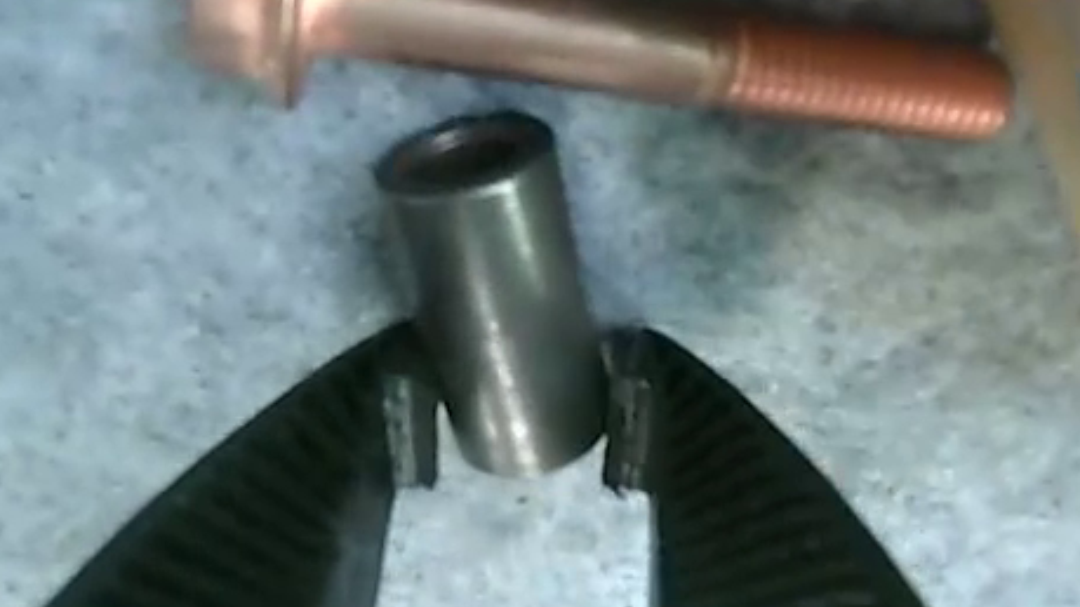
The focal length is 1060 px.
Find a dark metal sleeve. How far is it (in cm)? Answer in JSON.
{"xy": [495, 285], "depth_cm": 9.9}
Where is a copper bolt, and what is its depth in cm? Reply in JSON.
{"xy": [572, 38], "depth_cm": 9.4}
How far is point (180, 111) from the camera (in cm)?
10.3
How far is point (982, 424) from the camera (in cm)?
11.8
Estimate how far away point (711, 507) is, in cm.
9.5
